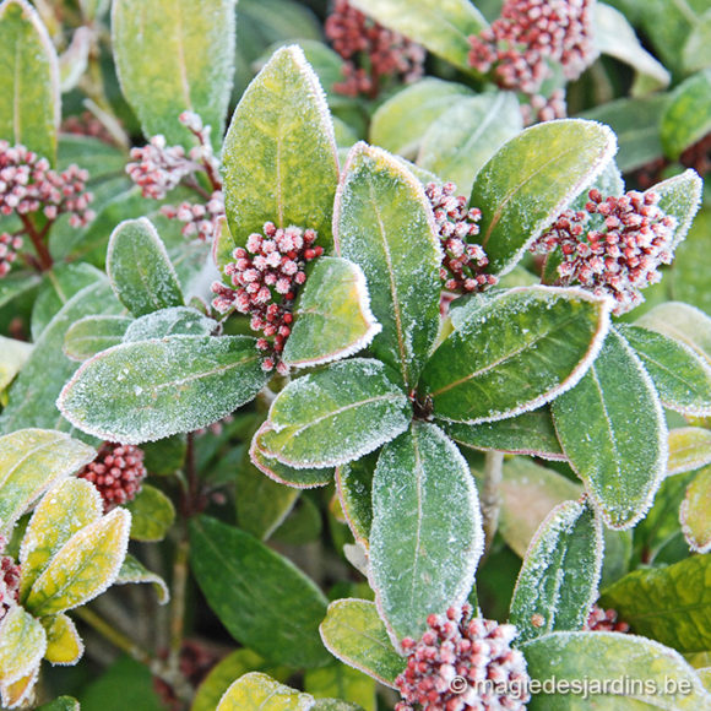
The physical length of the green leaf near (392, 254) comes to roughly 7.2 centimeters.
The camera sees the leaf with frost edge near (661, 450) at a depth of 37.0 centimeters.
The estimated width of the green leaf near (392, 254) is 2.8 centimeters.
